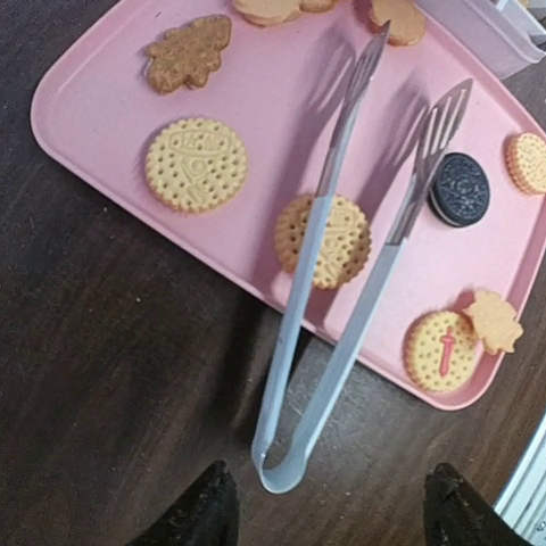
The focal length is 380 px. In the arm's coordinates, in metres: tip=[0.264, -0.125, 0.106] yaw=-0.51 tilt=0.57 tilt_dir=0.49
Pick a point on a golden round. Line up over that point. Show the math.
Golden round: pixel (196, 165)
Going straight down, the gripper lands at: (276, 412)
Offset right in the picture ≈ -0.038 m
Offset up in the picture ≈ 0.111 m
Picture right, in the arm's axes = (cos(yaw), sin(yaw)) = (cos(-0.51), sin(-0.51)) = (0.873, -0.488)
Picture up, in the arm's axes = (-sin(yaw), cos(yaw)) = (0.488, 0.873)
Move = offset right × picture right + offset up × picture up = -0.038 × (0.873, -0.488) + 0.111 × (0.488, 0.873) = (0.021, 0.115) m
Target = tip + move = (0.264, -0.125) + (0.021, 0.115) = (0.285, -0.010) m
Length of the move = √(0.021² + 0.115²) = 0.117 m
Lined up before moving (within 0.02 m)? 0.117 ≥ 0.02, so no
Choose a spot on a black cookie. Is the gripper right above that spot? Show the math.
Black cookie: pixel (458, 189)
Going straight down, the gripper lands at: (276, 412)
Offset right in the picture ≈ 0.108 m
Offset up in the picture ≈ 0.116 m
Picture right, in the arm's axes = (cos(yaw), sin(yaw)) = (cos(-0.51), sin(-0.51)) = (0.873, -0.488)
Picture up, in the arm's axes = (-sin(yaw), cos(yaw)) = (0.488, 0.873)
Move = offset right × picture right + offset up × picture up = 0.108 × (0.873, -0.488) + 0.116 × (0.488, 0.873) = (0.151, 0.049) m
Target = tip + move = (0.264, -0.125) + (0.151, 0.049) = (0.415, -0.076) m
Length of the move = √(0.151² + 0.049²) = 0.159 m
Lined up (within 0.02 m)? 0.159 ≥ 0.02, so no
